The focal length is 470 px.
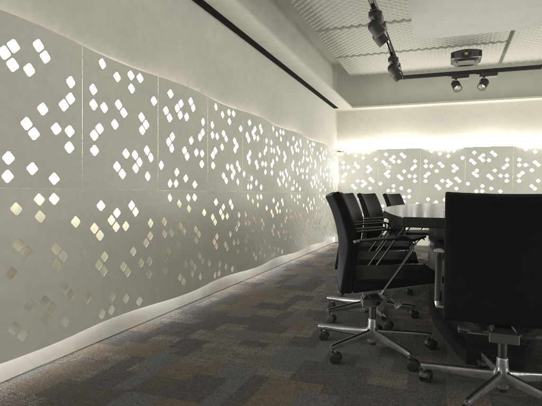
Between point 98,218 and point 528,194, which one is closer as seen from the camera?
point 528,194

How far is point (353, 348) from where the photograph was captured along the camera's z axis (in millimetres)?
2271

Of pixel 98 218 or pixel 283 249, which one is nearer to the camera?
pixel 98 218

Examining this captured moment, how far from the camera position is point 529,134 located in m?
6.37

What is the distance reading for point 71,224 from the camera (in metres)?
2.09

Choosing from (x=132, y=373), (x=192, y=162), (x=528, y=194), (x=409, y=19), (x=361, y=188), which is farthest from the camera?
(x=361, y=188)

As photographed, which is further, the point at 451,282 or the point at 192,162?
the point at 192,162

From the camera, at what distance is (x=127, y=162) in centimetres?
242

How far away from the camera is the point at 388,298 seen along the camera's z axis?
2.13m

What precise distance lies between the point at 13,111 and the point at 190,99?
4.79 feet

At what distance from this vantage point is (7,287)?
177cm

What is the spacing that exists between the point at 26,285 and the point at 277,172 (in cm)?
297

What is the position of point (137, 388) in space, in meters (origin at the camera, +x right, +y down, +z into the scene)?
(-0.51, 0.70, 1.78)

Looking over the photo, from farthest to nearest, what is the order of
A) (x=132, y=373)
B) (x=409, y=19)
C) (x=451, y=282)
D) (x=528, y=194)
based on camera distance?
(x=409, y=19), (x=132, y=373), (x=451, y=282), (x=528, y=194)

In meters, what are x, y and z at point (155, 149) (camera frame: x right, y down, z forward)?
(-0.65, -0.31, 2.67)

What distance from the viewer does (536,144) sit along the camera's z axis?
20.8 feet

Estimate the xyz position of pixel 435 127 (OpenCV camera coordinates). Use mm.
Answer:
(2375, -1090, 6784)

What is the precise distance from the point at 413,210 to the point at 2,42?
6.84 ft

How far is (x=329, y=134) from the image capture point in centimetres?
684

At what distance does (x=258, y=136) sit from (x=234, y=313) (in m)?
1.73

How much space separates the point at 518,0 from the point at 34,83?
328 centimetres

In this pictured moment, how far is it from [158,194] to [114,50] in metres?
0.81

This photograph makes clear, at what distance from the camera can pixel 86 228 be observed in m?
2.16
